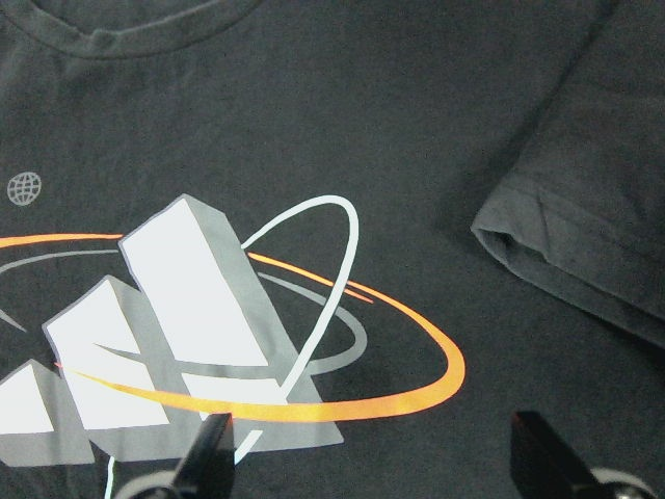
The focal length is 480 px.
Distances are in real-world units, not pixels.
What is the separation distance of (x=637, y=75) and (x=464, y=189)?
0.273 feet

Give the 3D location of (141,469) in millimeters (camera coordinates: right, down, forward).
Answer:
(-80, 92, 199)

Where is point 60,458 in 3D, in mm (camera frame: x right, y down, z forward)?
(-116, 90, 203)

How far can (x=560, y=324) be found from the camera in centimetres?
19.0

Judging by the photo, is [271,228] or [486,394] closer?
[486,394]

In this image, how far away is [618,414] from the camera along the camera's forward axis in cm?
18.0

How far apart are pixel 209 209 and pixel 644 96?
190 millimetres

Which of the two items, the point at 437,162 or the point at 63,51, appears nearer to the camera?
the point at 437,162

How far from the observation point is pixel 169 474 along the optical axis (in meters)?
0.198

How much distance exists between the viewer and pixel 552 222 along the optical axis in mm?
188

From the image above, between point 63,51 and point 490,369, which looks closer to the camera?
point 490,369

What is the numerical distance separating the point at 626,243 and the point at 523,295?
0.139ft

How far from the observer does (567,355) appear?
187 mm

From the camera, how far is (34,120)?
0.241m

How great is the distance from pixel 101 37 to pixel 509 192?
0.213 metres

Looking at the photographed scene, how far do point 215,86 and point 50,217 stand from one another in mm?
101

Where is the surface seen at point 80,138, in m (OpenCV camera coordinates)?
(-0.125, -0.054, 0.237)

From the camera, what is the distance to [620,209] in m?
0.185

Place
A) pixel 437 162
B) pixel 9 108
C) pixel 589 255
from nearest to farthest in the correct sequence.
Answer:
pixel 589 255 < pixel 437 162 < pixel 9 108

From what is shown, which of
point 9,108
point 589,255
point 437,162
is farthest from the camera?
point 9,108

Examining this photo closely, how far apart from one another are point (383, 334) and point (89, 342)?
131 millimetres

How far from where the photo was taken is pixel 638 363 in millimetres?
183

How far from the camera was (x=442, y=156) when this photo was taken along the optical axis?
8.37 inches
